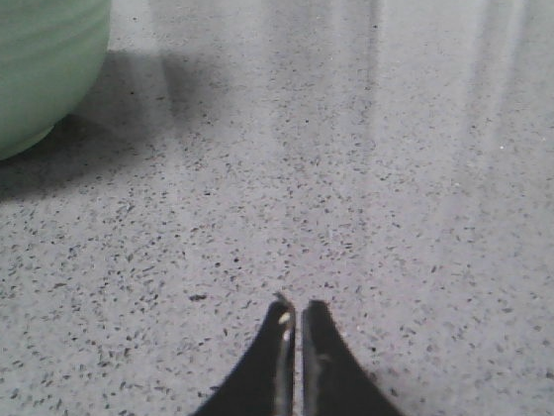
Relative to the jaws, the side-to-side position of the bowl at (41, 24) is 107 mm to the left.
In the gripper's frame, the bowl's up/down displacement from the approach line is 69 mm up.
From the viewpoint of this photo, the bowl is 207 mm away.
